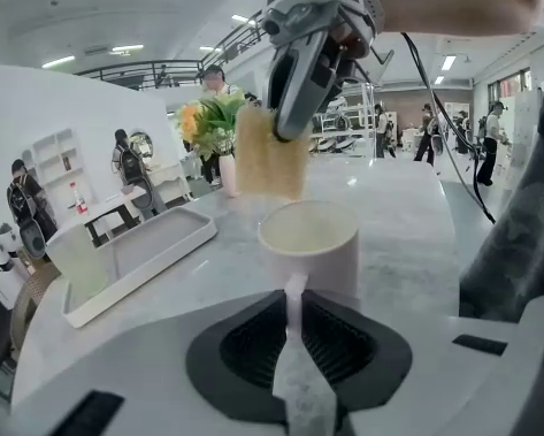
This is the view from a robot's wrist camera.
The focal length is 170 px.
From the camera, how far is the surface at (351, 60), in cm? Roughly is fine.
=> About 12 centimetres
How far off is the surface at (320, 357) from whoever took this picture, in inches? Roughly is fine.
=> About 3 inches
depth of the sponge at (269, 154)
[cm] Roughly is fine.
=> About 16 centimetres
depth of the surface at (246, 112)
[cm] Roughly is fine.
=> About 14 centimetres
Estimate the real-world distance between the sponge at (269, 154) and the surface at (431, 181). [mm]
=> About 491 millimetres
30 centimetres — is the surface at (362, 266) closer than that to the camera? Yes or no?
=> Yes
